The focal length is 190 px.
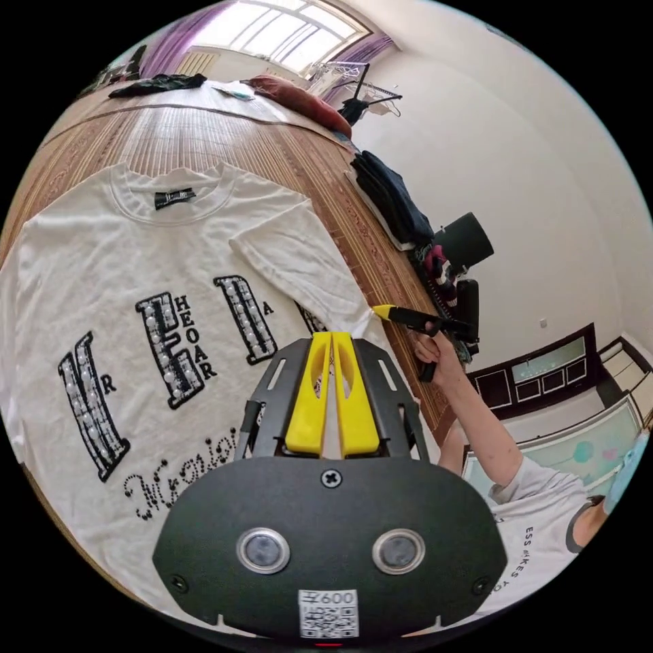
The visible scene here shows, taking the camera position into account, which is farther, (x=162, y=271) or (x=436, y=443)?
(x=436, y=443)

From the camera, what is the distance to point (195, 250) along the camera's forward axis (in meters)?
0.20

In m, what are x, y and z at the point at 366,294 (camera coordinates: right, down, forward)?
(0.079, -0.078, 0.396)

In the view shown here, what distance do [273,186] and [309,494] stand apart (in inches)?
18.05

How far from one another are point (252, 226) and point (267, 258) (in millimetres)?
64

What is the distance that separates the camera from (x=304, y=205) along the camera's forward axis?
36.5cm

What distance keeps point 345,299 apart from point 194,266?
0.782 ft

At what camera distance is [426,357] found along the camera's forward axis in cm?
38.0

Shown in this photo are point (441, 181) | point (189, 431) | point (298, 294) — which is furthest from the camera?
point (441, 181)

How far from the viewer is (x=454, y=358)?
349mm

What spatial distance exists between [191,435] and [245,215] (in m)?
0.31

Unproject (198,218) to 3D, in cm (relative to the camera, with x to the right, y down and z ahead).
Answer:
(-18.1, -15.8, 20.4)

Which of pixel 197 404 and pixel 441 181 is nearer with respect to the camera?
pixel 197 404

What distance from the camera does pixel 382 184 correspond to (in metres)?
0.50

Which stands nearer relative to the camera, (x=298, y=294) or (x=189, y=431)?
(x=189, y=431)

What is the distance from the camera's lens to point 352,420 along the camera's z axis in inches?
2.83

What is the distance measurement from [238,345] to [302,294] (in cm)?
12.0

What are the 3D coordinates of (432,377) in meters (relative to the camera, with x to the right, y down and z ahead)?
(0.232, 0.102, 0.385)

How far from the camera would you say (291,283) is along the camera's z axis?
0.27 m

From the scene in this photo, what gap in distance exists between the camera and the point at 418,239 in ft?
1.96

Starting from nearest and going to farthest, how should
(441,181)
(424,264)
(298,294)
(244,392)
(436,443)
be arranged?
(244,392)
(298,294)
(436,443)
(424,264)
(441,181)

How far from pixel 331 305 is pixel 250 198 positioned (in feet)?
0.79

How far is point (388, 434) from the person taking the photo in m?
0.07
